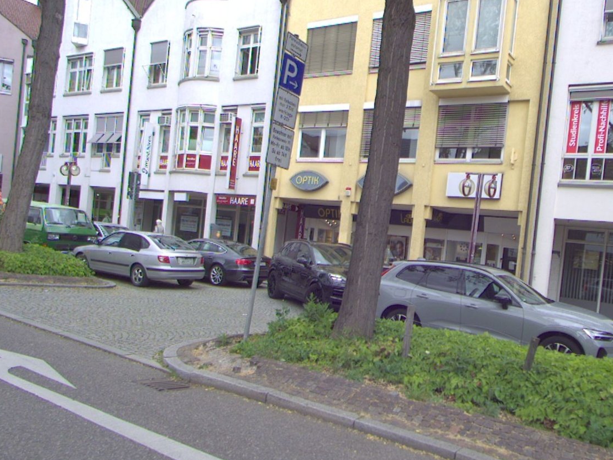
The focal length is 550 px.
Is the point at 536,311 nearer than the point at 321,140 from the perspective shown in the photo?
Yes

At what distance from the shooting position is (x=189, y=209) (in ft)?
110

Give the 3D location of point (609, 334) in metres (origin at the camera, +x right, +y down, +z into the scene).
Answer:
(4.73, 1.56, 7.89)

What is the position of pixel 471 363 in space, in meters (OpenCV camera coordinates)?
(1.81, 1.41, 5.77)

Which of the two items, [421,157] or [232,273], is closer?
[232,273]

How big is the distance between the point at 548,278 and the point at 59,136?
29.5 m

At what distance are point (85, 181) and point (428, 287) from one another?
90.0 ft

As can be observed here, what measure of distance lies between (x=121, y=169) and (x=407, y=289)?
24128mm

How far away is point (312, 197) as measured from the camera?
22559 millimetres

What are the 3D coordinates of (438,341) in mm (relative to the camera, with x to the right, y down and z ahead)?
(1675, 1355, 6686)

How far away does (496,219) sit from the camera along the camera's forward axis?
1965 cm

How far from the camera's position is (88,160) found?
108 feet

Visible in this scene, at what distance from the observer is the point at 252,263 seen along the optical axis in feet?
57.1

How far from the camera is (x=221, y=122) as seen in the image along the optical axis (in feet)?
84.8

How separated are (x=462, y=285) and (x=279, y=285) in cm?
671

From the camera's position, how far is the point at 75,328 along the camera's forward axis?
27.4 ft

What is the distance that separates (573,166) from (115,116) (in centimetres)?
2439

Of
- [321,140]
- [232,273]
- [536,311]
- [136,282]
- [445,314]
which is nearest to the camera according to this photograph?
[536,311]

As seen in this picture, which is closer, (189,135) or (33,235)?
(33,235)

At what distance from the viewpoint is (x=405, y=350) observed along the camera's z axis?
6.26m

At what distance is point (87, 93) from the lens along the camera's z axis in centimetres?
3364

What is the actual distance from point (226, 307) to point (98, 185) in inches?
851

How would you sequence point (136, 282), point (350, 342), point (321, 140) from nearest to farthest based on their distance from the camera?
point (350, 342), point (136, 282), point (321, 140)
